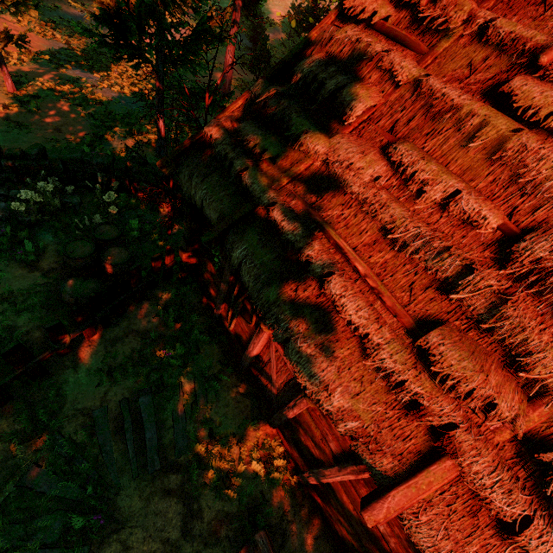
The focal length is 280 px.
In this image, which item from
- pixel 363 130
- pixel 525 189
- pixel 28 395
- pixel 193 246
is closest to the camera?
pixel 525 189

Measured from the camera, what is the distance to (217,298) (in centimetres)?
697

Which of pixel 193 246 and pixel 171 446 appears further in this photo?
pixel 193 246

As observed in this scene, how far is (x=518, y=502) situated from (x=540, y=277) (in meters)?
2.11

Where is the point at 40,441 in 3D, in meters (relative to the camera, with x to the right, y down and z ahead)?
(-4.23, 2.95, 4.95)

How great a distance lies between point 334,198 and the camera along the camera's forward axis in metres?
4.04

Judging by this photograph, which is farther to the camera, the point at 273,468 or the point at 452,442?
the point at 273,468

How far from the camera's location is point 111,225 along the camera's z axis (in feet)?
23.0

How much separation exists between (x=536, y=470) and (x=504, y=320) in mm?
1396

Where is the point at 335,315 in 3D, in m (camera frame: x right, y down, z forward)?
(0.78, 0.52, 3.63)

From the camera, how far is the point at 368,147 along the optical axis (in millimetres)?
4000

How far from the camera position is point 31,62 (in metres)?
13.0

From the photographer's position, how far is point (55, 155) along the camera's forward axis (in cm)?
779

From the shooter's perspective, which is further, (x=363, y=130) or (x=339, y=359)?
(x=363, y=130)

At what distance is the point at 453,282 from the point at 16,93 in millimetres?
16247

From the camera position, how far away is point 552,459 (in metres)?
2.48

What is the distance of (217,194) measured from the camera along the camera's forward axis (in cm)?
479

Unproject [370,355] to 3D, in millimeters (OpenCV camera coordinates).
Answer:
(1109, 935, 3271)

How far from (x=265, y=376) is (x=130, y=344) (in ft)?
10.6

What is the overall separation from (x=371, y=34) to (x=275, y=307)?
4476 mm

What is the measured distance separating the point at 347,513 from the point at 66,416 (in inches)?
212

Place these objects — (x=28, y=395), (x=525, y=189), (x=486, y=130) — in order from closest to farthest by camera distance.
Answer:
(x=525, y=189) < (x=486, y=130) < (x=28, y=395)

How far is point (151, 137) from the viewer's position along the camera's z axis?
1181 centimetres
